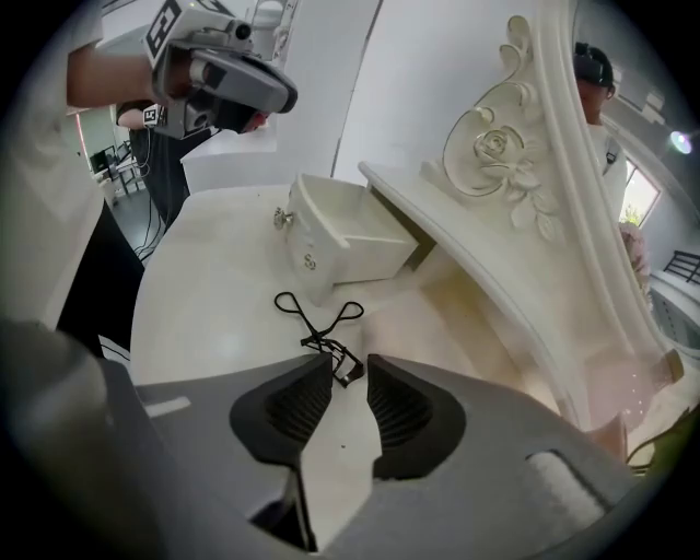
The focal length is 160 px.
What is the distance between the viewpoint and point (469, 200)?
7.73 inches

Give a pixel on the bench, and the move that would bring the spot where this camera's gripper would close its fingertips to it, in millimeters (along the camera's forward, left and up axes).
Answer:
[202,290], offset (27, 142, 39)

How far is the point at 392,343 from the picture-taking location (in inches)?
5.85

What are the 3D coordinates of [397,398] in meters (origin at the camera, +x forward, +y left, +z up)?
(0.080, -0.027, -0.070)

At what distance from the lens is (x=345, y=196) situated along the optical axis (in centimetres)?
23.6

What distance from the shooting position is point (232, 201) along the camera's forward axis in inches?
9.29

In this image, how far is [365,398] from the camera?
11.3cm

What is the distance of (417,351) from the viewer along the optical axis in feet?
0.488

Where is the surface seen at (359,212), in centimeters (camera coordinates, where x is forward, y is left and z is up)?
(25.2, -1.4, 10.1)

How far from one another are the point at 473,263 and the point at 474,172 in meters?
0.171

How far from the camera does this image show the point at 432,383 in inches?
2.75

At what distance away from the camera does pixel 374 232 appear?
0.224 meters

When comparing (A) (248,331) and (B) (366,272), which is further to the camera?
(B) (366,272)

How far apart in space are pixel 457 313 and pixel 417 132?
0.368 m

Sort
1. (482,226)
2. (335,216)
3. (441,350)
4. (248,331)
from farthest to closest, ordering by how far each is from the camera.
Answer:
(335,216) > (482,226) > (441,350) > (248,331)

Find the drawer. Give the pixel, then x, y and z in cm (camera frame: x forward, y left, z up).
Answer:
(304, 251), at (14.0, 4.0, 2.2)

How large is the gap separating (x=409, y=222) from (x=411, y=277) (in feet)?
0.227

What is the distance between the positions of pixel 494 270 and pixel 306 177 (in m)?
0.231

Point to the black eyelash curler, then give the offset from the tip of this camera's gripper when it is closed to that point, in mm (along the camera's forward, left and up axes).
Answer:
(318, 334), offset (27, 20, 4)

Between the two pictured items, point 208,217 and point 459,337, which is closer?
point 459,337
